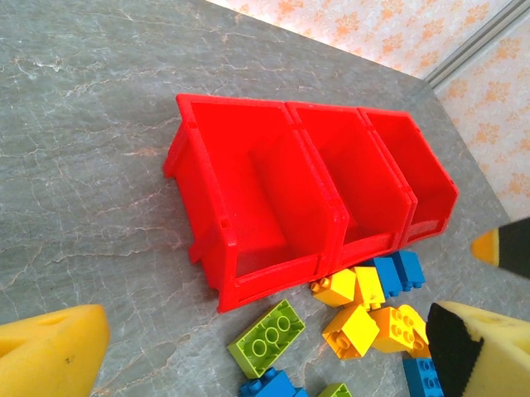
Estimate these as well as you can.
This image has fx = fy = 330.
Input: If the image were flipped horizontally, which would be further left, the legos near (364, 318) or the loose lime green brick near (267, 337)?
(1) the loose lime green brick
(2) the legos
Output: 2
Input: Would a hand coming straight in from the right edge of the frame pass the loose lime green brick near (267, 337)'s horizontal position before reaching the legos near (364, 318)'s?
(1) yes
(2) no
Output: 2
